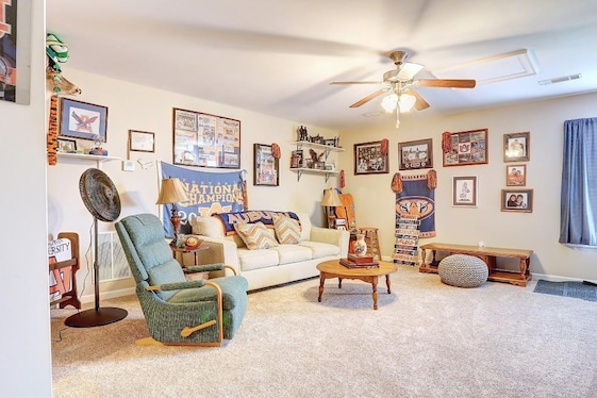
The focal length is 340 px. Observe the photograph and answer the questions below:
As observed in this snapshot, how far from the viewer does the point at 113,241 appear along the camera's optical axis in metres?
3.85

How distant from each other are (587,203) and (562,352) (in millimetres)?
2676

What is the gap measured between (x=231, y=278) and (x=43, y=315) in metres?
1.92

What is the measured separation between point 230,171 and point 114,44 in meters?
2.21

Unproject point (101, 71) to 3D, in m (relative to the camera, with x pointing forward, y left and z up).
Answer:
(3.66, 2.04, 1.32)

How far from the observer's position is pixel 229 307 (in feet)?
8.25

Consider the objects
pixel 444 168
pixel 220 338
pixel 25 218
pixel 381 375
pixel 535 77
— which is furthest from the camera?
pixel 444 168

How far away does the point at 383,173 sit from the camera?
6.05 meters

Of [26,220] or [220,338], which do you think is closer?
[26,220]

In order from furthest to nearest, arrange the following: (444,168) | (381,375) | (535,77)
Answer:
(444,168)
(535,77)
(381,375)

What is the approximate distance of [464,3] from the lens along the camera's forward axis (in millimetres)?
2248

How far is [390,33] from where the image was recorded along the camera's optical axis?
2.67m

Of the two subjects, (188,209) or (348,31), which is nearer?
(348,31)

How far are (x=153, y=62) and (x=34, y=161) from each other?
103 inches

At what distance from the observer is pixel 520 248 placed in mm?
4602

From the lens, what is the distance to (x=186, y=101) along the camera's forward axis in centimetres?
447

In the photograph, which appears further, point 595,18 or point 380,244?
point 380,244

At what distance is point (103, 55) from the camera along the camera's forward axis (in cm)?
324

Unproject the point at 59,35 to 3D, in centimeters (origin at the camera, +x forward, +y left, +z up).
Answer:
(284, 191, 130)

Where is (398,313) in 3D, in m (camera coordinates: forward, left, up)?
(3.16, -0.96, -1.10)

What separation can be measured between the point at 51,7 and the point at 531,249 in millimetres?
5703

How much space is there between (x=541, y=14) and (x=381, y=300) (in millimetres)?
2819

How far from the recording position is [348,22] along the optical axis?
2530 millimetres
